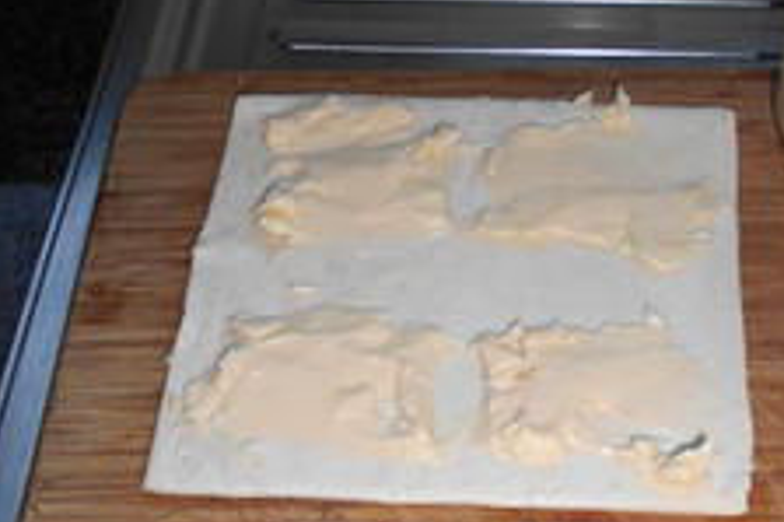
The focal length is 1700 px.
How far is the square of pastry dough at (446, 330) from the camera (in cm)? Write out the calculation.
Opposite edges: (180, 315), (744, 315)
Physical span: about 12.1 cm
Apparent span = 744 - 180 = 564 px
Distance from the camera = focal length * physical span / apparent span = 1700 * 12.1 / 564 = 36.5 cm
